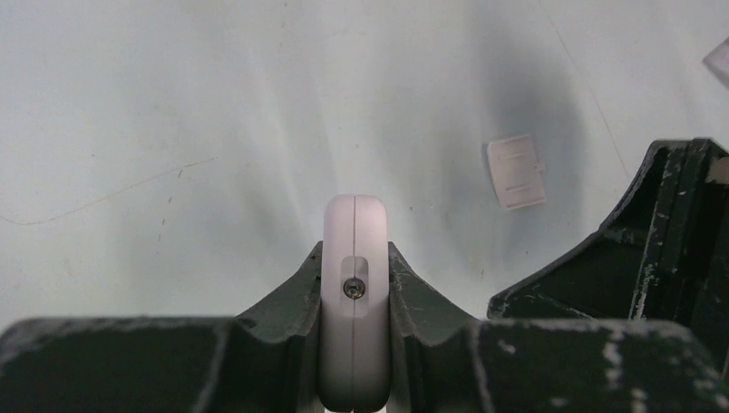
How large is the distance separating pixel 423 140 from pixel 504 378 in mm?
251

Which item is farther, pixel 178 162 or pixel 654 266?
pixel 178 162

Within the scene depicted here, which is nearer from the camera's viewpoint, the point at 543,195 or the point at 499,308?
the point at 499,308

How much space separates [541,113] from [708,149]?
15.1 cm

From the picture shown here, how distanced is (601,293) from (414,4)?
22.6cm

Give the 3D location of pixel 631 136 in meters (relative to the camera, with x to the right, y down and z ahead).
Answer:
(0.193, -0.050, 0.279)

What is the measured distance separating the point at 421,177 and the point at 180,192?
0.168 m

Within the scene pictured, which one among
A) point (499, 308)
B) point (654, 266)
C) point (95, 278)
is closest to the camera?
point (654, 266)

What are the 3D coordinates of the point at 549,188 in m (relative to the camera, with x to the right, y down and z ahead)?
(0.131, -0.013, 0.276)

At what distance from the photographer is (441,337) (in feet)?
0.218

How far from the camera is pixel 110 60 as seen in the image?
0.274 metres

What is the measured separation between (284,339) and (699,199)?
15.0cm

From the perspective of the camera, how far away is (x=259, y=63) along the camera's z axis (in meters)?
0.276

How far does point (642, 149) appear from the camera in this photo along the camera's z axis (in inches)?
10.99

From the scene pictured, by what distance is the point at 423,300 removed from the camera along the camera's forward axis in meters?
0.090

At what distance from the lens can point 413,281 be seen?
10.4 cm

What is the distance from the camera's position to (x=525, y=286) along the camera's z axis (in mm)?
196

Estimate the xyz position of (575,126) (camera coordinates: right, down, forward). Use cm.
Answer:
(15.1, -5.7, 27.9)

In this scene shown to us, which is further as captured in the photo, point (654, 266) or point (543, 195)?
point (543, 195)

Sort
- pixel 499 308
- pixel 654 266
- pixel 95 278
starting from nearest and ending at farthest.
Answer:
1. pixel 654 266
2. pixel 499 308
3. pixel 95 278

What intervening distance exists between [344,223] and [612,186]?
256 millimetres

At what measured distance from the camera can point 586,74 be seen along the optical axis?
281mm

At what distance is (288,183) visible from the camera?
27.2 centimetres
